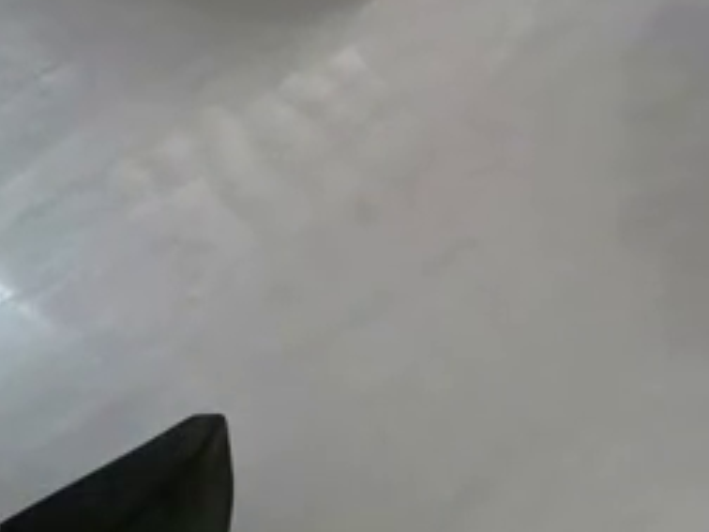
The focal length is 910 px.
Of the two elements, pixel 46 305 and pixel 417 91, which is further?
pixel 417 91

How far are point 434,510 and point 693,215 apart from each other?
0.555 ft

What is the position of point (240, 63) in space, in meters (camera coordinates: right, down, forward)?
(-0.038, -0.068, 0.313)

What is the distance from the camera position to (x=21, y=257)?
273mm

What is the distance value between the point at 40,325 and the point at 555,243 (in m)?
0.185

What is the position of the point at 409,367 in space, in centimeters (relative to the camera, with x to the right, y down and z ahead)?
(1.9, 3.5, 31.0)

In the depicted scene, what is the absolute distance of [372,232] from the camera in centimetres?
31.7

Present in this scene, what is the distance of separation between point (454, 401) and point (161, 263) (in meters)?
0.109

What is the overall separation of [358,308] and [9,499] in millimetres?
122

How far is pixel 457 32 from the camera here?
0.349m

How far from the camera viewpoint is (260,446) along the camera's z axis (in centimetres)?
28.5

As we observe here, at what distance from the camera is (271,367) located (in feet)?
0.959

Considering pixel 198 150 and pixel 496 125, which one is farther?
pixel 496 125

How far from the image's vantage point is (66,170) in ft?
0.931

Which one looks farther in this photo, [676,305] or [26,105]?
[676,305]

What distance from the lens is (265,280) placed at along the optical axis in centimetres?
29.8

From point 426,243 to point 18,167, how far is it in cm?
13.5

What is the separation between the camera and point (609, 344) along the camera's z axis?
0.342 m

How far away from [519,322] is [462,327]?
0.023 m

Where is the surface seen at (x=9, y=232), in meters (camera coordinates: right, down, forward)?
(-0.101, -0.010, 0.273)

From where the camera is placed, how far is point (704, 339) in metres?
0.359
